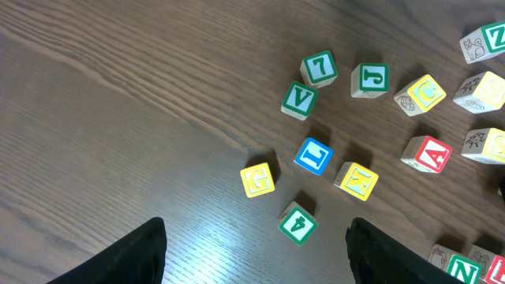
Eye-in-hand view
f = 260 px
Prompt: Which is nearer to the fingertips of the gripper, the cube at [421, 94] or the yellow block at [256, 176]?
Response: the yellow block

